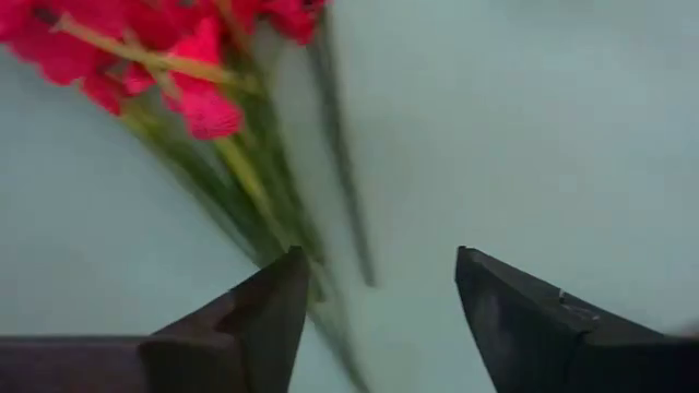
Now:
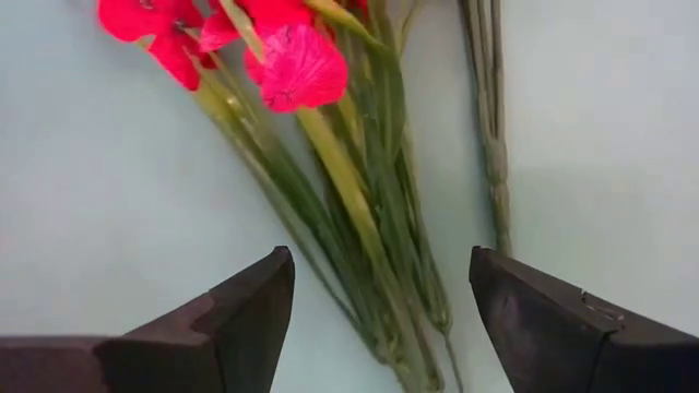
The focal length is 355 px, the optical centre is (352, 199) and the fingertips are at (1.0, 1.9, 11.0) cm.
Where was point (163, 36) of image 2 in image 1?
[90, 78]
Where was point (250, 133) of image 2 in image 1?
[169, 145]
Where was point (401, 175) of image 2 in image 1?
[280, 161]
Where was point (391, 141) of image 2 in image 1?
[269, 142]
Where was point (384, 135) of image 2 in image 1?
[265, 140]
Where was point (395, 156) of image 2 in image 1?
[273, 152]
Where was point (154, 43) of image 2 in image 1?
[84, 83]
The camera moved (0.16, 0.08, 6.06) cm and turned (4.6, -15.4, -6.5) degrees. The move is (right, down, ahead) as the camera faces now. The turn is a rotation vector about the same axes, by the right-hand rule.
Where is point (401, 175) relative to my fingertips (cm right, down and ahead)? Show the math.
In image 1: (280, 161)
Lens distortion: small, but the point shifts too little to triangulate reliably
Depth by eye ≈ 11.4 cm
Right of the camera = (x - centre x) * depth / focal length = (401 - 352) * 11.4 / 355 = 1.6 cm
Down from the camera = (y - centre y) * depth / focal length = (175 - 199) * 11.4 / 355 = -0.8 cm
Offset = (right, down, depth) - fingertips = (1.6, -0.8, 11.4) - (1.0, 1.9, 11.0) = (0.6, -2.7, 0.4) cm
Would closing now pinch that exact spot? no
